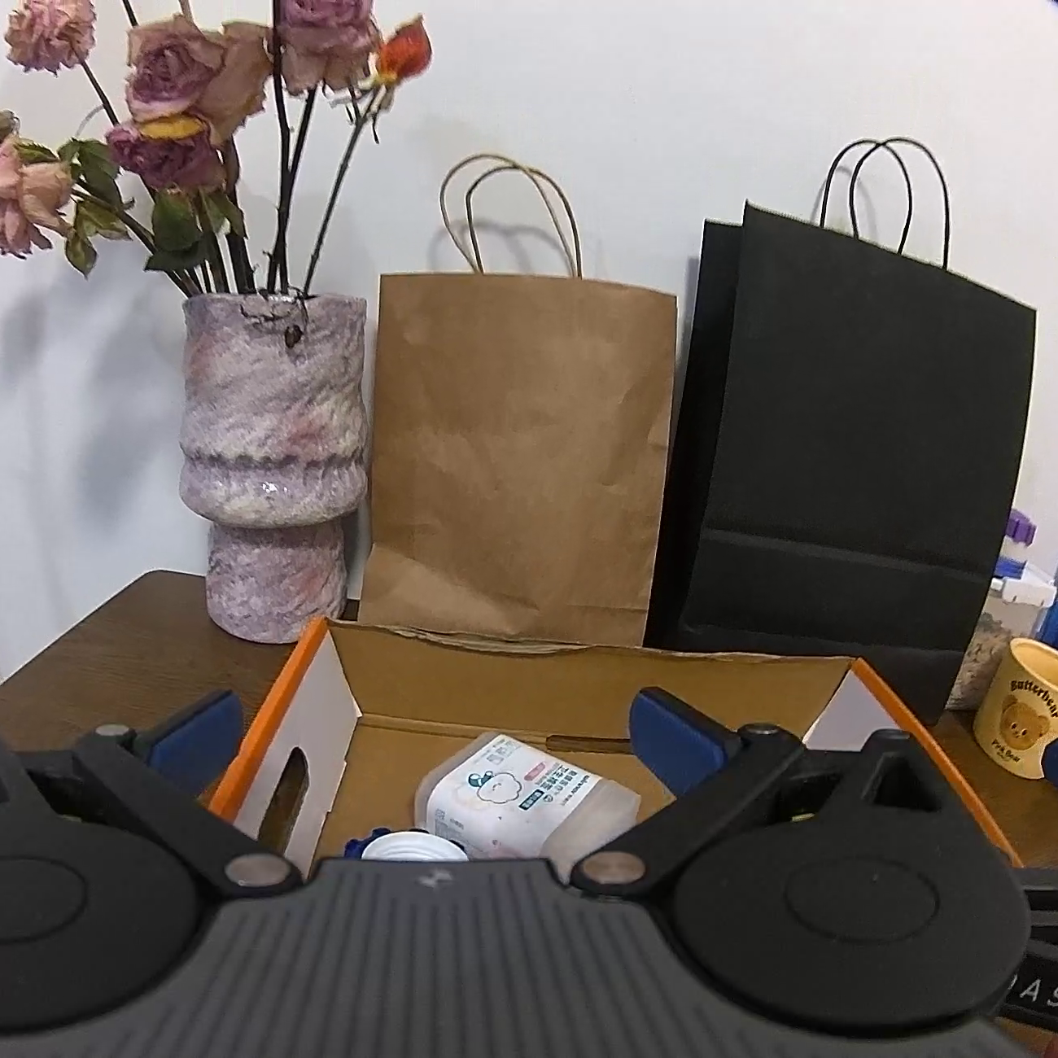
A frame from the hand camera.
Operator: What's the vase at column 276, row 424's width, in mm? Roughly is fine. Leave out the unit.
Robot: 126
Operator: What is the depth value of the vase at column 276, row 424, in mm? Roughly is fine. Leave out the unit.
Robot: 355
